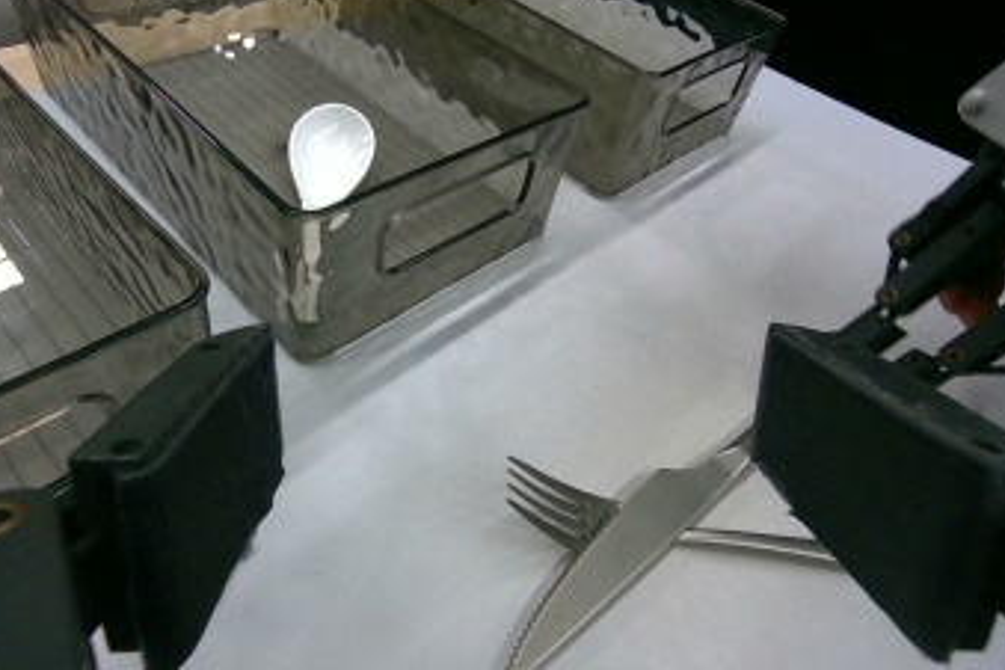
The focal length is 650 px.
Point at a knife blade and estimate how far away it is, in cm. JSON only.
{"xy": [674, 499], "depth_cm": 23.6}
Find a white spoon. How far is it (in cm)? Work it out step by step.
Location: (330, 134)
Endpoints: (292, 165), (374, 138)
Apparent size = √((374 − 292)² + (165 − 138)²) = 86 px
Physical size ≈ 4.4 cm
Distance from the camera = focal length × physical size ÷ apparent size = 650 × 4.4 ÷ 86 = 33.3 cm
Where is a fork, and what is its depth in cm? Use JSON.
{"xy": [558, 508], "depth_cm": 22.6}
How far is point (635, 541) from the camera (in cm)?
22.2
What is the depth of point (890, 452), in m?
0.073
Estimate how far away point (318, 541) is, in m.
0.207
